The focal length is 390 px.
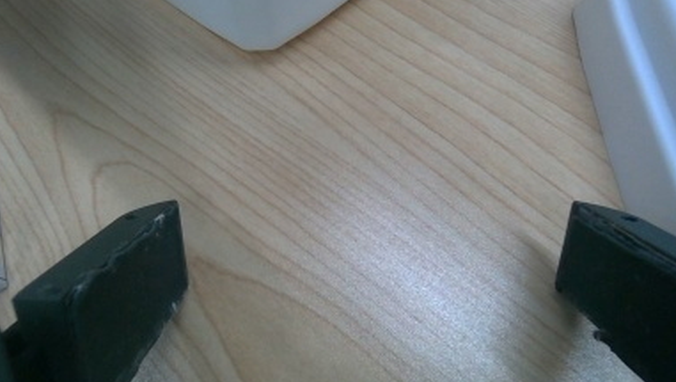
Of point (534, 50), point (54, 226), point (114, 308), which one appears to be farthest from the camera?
point (534, 50)

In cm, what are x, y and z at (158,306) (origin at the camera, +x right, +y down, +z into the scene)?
(-3.4, 2.2, 7.3)

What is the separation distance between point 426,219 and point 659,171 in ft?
0.19

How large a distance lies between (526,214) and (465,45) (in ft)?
0.21

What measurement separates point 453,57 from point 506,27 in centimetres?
2.6

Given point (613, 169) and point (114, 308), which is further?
point (613, 169)

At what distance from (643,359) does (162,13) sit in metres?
0.17

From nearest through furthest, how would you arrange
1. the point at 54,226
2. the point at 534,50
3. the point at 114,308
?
the point at 114,308 < the point at 54,226 < the point at 534,50

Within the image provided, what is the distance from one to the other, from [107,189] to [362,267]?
3.00 inches

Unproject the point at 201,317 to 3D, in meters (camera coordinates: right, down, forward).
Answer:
(-0.033, 0.031, 0.094)

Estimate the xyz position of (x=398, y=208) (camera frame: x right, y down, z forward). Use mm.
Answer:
(17, 5, 107)

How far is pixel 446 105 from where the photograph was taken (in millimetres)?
123

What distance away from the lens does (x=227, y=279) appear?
0.10m

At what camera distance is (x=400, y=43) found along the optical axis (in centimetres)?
13.5

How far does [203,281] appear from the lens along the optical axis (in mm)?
98

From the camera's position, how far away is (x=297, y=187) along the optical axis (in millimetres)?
110

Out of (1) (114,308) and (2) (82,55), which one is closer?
(1) (114,308)

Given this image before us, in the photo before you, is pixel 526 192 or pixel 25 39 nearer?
pixel 526 192

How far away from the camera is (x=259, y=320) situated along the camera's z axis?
0.307ft

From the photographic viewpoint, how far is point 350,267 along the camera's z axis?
0.10 meters

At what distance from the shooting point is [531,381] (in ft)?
0.29

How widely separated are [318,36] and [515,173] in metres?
0.08

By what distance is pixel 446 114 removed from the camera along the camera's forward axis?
12.1cm
